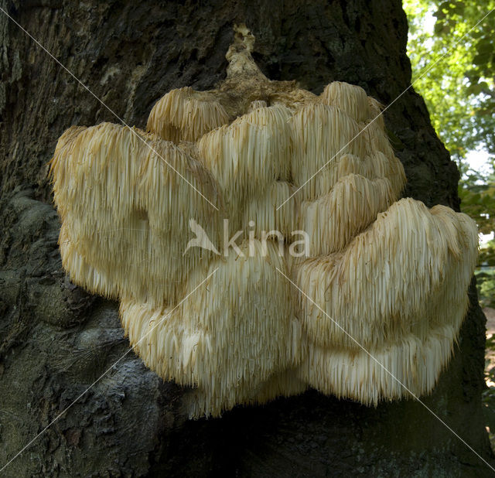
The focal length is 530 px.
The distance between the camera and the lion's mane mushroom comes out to 46.2 cm.
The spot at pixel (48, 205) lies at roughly 61.3 cm from the camera.
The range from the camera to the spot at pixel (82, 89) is 62.2 cm.
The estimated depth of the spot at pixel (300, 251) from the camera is 49.7 cm.
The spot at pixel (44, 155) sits 63.2 cm from the camera.
